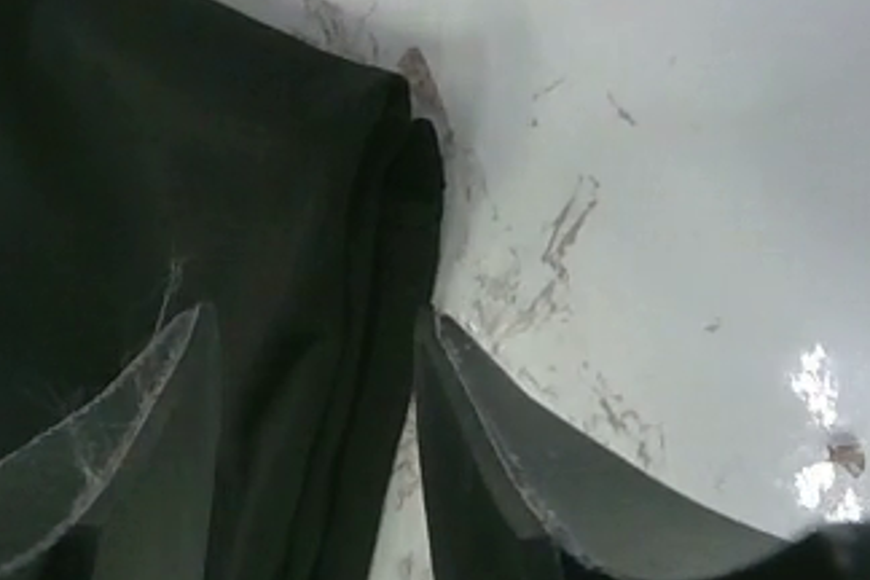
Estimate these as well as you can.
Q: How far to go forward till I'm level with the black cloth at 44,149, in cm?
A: Projected onto the approach axis, the distance from the fingertips to the black cloth at 44,149 comes to 8.8cm.
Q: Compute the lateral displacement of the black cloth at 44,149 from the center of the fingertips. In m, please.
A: To line the gripper up with the black cloth at 44,149, it needs to move 0.065m left.
